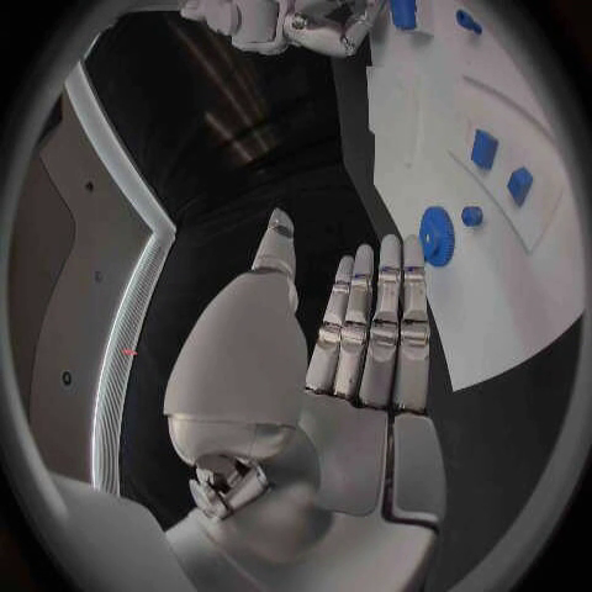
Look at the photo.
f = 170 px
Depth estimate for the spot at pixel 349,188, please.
About 37.4 inches.
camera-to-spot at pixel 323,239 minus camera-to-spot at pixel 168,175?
About -8.8 inches.
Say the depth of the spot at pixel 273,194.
About 45.2 inches.
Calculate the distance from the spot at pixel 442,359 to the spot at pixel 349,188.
About 39.0 inches.
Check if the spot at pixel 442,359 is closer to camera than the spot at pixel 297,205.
Yes.
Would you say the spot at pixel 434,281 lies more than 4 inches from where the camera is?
Yes.
